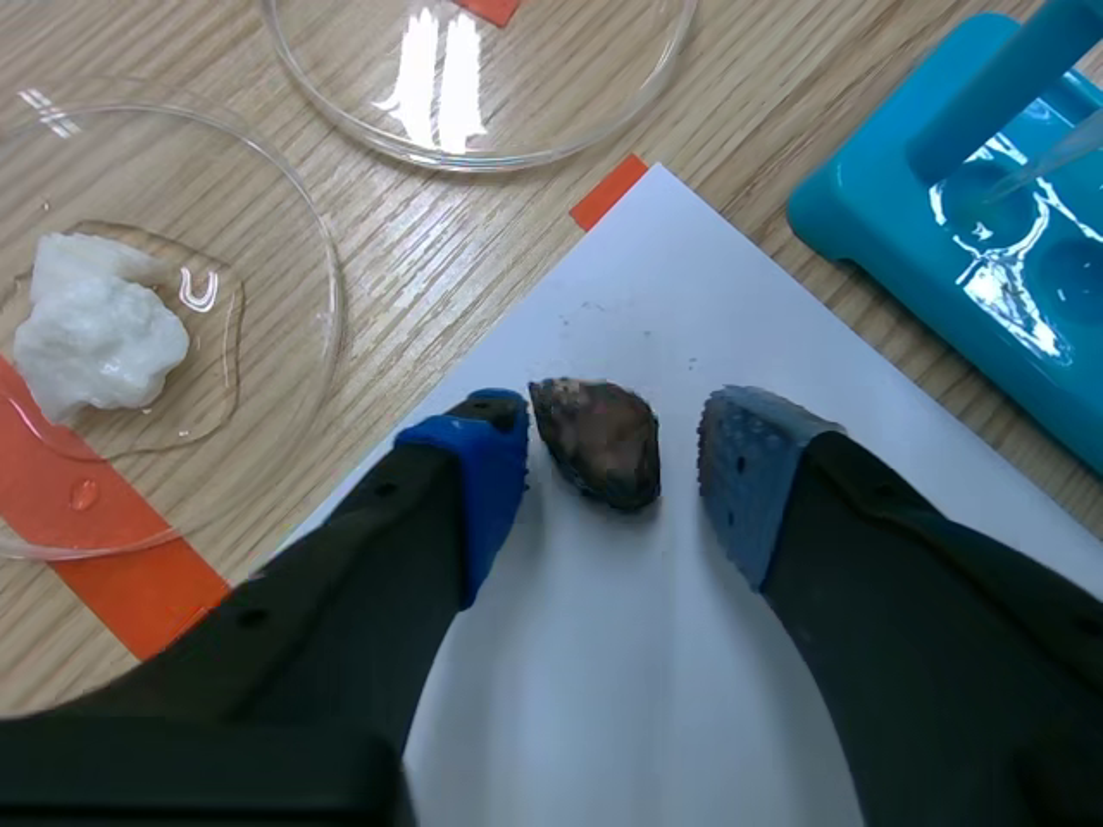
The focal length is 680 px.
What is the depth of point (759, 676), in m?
0.122
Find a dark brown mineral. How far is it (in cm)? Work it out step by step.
Location: (598, 450)
Edge pixels: (594, 381), (594, 500)
Apparent size = 500 − 381 = 119 px
True size ≈ 2.2 cm
Depth = focal length × true size ÷ apparent size = 680 × 2.2 ÷ 119 = 12.6 cm
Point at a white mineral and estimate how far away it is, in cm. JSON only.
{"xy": [95, 328], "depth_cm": 11.5}
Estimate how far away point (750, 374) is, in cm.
13.2
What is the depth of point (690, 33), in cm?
14.5
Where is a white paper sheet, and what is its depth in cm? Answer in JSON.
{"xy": [688, 672], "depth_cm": 12.2}
